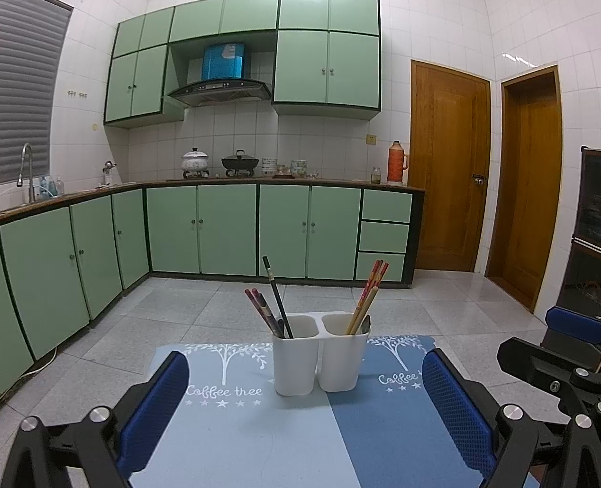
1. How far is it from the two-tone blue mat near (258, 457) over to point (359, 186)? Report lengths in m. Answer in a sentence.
Point (359, 186) lies at a distance from the two-tone blue mat near (258, 457) of about 1.859 meters.
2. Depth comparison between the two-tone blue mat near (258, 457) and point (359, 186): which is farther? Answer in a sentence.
In terms of distance to the camera, between the two-tone blue mat near (258, 457) and point (359, 186) the larger belongs to point (359, 186).
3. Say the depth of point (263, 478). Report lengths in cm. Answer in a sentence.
The z-distance from the camera to point (263, 478) is 27.4 centimeters.
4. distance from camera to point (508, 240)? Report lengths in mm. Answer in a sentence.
Along the camera's viewing axis, point (508, 240) is 2359 millimeters out.
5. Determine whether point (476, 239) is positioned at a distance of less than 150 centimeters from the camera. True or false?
false
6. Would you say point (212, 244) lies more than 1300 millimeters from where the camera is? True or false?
true
